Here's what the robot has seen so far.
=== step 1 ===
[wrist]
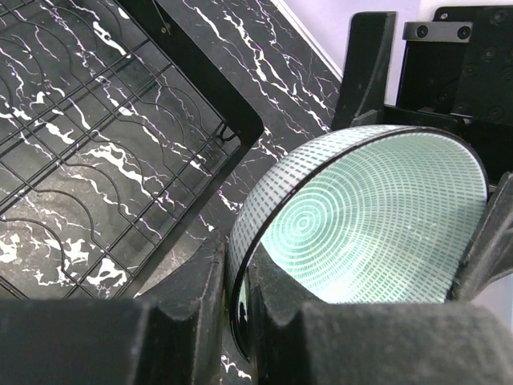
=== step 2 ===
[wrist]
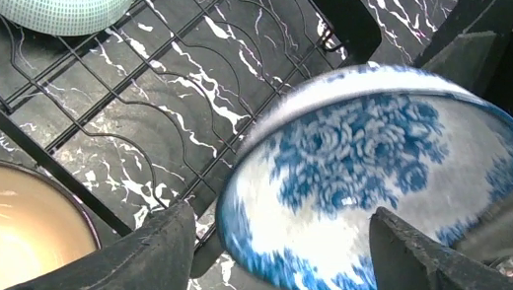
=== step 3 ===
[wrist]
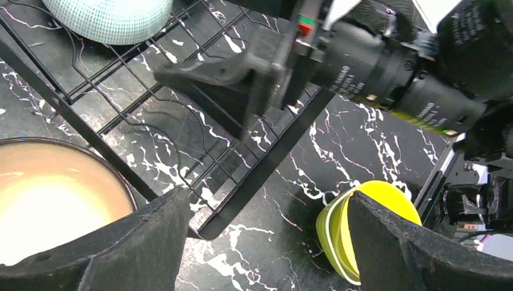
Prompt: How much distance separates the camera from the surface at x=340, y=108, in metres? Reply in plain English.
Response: Relative to the camera, the surface at x=340, y=108 sits at a depth of 0.458 m.

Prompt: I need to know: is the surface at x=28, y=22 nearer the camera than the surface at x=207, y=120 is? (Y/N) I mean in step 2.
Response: Y.

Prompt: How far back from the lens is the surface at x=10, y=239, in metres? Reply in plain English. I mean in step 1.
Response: The estimated depth of the surface at x=10, y=239 from the camera is 0.285 m.

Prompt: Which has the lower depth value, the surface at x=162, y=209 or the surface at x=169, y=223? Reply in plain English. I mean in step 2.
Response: From the camera's viewpoint, the closer of the surface at x=162, y=209 and the surface at x=169, y=223 is the surface at x=169, y=223.

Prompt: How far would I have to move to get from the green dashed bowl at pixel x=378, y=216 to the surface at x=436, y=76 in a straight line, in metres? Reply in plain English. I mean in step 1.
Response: The actual distance between the green dashed bowl at pixel x=378, y=216 and the surface at x=436, y=76 is close to 0.096 m.

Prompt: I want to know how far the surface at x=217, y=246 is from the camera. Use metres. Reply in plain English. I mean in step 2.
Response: The estimated depth of the surface at x=217, y=246 from the camera is 0.353 m.

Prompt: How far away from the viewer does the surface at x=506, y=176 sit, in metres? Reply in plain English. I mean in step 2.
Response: The distance between the camera and the surface at x=506, y=176 comes out to 0.145 m.

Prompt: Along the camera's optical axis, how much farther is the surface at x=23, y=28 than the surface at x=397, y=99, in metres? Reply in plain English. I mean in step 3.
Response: Measured from the camera, the surface at x=23, y=28 sits behind the surface at x=397, y=99 by 0.093 m.

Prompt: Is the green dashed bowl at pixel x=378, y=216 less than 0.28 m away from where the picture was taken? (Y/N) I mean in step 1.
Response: Y.

